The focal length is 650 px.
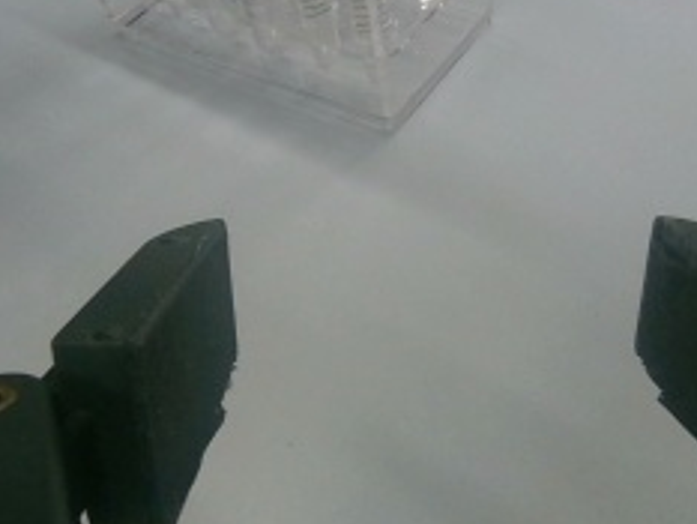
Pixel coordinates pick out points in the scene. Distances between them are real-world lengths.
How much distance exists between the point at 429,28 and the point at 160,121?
0.115 meters

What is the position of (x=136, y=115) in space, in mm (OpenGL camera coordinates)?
(-86, 60, -272)

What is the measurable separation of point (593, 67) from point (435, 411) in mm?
157

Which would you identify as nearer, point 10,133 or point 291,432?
point 291,432

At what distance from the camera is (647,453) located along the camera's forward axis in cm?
16.2

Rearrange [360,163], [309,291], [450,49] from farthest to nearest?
[450,49]
[360,163]
[309,291]

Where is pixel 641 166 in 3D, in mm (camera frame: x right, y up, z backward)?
(102, 33, -219)

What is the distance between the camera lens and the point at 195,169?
0.812 ft

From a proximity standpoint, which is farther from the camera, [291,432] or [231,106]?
[231,106]

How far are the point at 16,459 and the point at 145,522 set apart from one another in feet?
0.062

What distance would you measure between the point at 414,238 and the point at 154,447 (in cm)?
14.9

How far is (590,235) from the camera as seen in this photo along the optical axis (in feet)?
0.671

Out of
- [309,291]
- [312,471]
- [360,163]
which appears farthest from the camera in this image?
[360,163]

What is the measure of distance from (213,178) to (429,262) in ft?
0.291

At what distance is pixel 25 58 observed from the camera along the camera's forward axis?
30.8 centimetres

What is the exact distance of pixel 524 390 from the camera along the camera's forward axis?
0.177 meters

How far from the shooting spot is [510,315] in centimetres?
19.2

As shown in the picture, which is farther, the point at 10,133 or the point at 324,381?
the point at 10,133

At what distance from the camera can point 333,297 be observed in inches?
8.05

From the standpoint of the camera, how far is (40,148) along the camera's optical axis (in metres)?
0.267

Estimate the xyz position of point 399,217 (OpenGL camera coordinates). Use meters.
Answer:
(0.018, 0.015, -0.220)

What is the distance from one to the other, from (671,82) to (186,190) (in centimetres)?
18.7

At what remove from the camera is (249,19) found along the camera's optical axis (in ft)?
0.833
